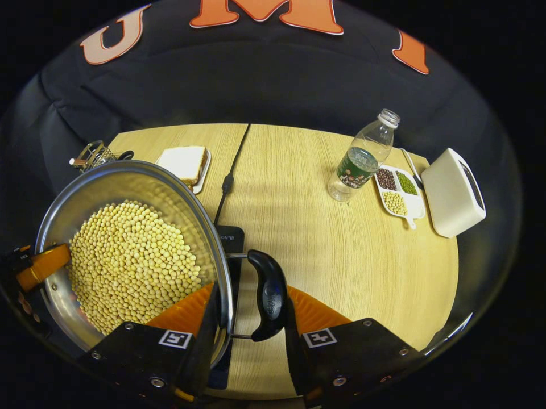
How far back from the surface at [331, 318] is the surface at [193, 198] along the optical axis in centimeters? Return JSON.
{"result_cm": 5.6}
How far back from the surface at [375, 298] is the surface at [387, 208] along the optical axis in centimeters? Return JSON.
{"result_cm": 8.7}
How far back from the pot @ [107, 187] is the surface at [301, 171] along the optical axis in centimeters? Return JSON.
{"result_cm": 25.4}
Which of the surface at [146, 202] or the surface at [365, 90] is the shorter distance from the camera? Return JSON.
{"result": "surface at [146, 202]"}
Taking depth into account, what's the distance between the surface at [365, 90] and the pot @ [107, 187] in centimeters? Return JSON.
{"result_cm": 60.9}
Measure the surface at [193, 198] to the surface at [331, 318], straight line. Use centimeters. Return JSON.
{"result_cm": 14.4}
